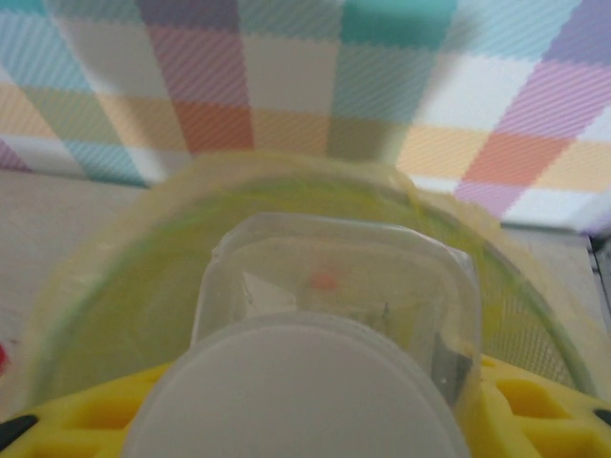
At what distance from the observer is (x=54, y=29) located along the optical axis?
0.35 metres

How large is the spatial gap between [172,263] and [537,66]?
0.34 metres

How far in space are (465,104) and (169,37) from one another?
290mm

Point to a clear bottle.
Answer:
(333, 278)

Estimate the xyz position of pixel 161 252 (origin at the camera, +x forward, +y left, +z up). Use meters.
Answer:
(0.210, 0.078, -0.012)

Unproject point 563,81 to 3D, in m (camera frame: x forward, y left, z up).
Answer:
(0.336, -0.238, 0.135)

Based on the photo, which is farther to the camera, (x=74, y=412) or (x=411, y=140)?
(x=411, y=140)

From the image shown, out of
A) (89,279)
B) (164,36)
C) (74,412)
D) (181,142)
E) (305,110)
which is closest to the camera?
(74,412)

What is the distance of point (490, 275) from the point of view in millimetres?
217

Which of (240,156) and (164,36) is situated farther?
(164,36)

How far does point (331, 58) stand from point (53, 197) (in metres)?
0.45

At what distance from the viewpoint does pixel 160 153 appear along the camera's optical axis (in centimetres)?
49.1

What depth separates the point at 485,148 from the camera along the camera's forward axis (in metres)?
0.42

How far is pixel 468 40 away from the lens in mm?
312

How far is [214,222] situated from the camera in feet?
0.74

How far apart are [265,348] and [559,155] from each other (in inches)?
18.82

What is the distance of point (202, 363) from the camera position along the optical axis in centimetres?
5.5

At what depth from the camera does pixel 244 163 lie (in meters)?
0.21
